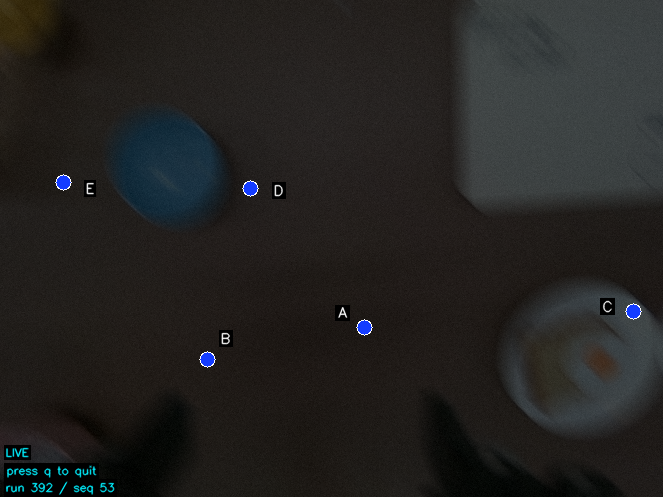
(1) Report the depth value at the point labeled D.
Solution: 545 mm
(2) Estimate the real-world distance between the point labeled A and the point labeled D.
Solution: 255 mm
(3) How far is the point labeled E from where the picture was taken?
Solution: 543 mm
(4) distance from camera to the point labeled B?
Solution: 587 mm
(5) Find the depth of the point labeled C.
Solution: 555 mm
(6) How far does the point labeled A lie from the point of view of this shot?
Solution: 580 mm
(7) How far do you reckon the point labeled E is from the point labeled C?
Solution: 808 mm
